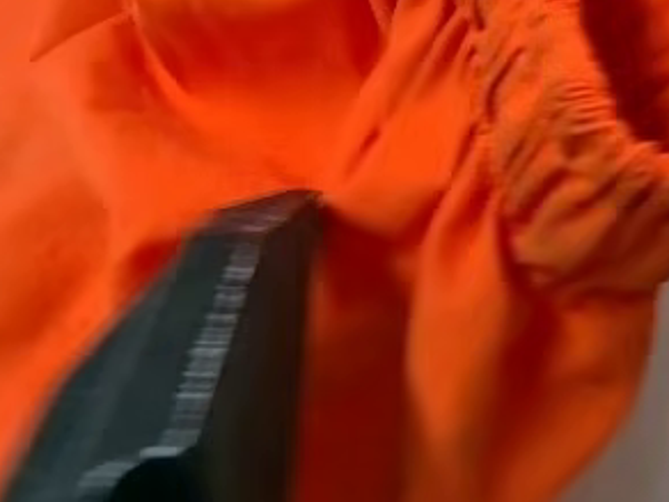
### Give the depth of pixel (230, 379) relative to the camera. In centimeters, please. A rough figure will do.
7 centimeters.

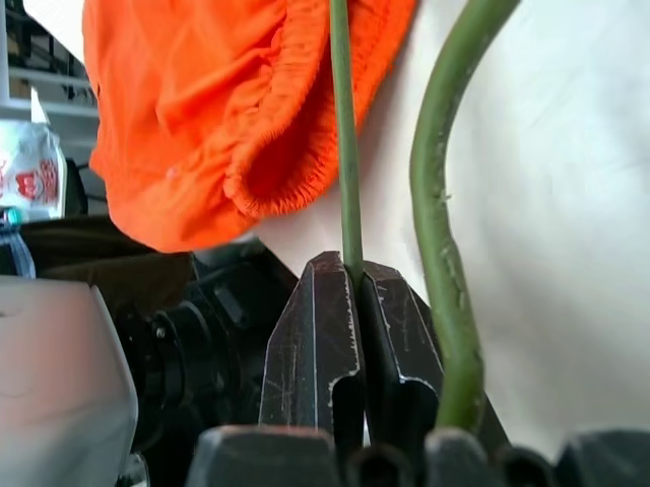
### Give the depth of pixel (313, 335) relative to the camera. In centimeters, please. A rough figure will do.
6 centimeters.

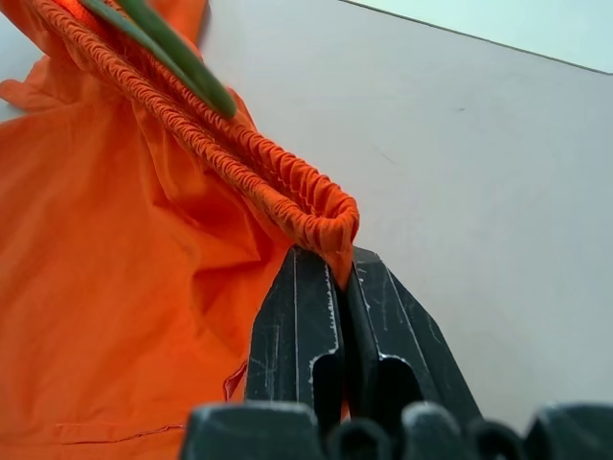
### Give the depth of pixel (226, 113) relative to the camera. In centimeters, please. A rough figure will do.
10 centimeters.

